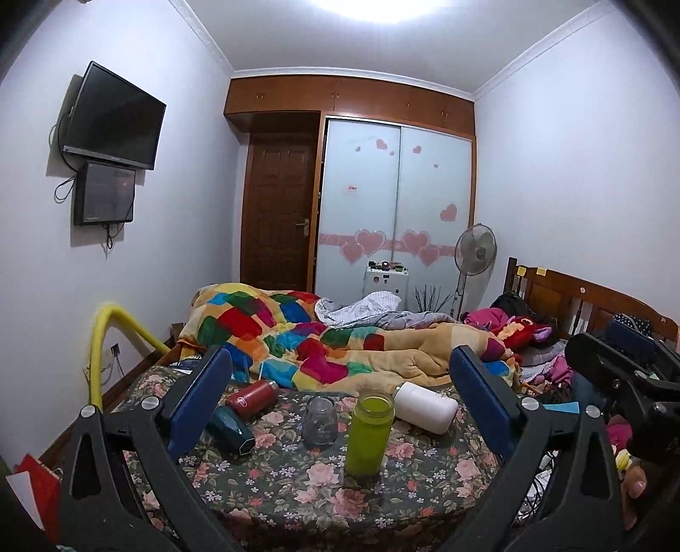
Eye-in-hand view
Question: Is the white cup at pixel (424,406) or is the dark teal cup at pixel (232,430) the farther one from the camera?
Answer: The white cup

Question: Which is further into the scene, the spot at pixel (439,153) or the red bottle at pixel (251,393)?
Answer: The spot at pixel (439,153)

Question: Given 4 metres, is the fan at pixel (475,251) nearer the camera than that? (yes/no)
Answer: Yes

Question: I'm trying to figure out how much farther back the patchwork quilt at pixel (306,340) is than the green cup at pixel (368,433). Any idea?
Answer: 0.67 metres

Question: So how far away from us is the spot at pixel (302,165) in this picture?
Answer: 2.83 metres

